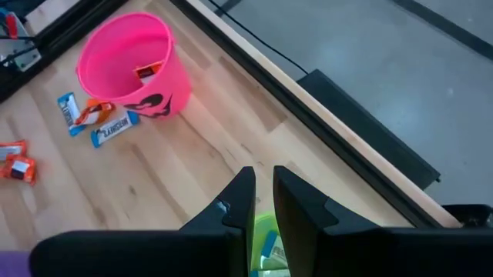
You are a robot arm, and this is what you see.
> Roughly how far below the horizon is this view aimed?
69 degrees
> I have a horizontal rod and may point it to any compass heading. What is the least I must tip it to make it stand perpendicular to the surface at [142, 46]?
20 degrees
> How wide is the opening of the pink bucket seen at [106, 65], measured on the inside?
136 mm
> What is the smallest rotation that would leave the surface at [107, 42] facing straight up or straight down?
81 degrees
